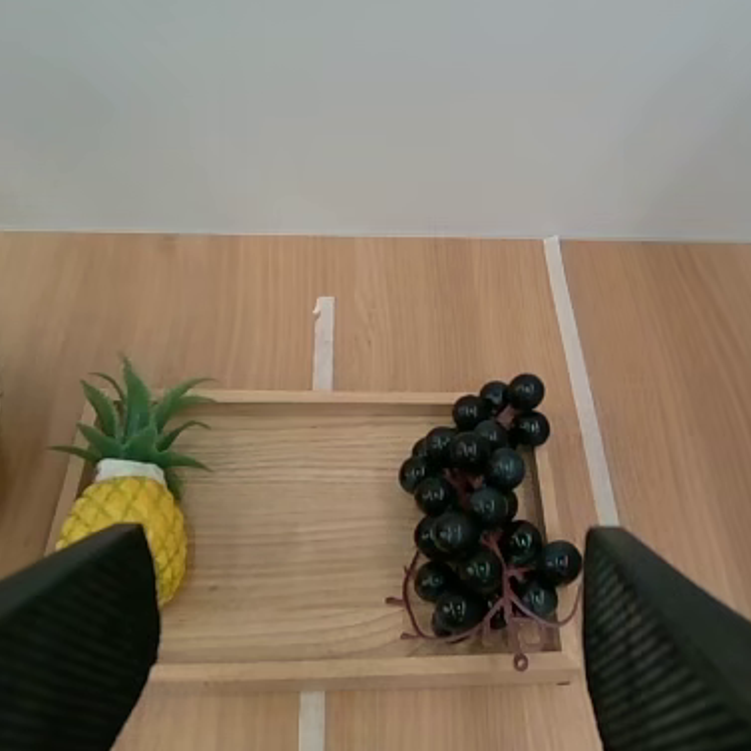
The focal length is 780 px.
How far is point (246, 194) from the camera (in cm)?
51.6
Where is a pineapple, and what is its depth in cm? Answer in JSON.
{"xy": [134, 489], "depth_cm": 35.9}
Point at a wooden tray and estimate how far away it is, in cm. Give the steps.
Location: (301, 518)
Endpoints: (365, 685), (369, 392)
Size in pixels = sqrt((369 - 365)^2 + (685 - 392)^2) = 293 px
Real size ≈ 15.8 cm
Depth = focal length * real size / size in pixels = 780 * 15.8 / 293 = 42.1 cm
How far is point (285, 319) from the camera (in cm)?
50.4
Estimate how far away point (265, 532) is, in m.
0.407
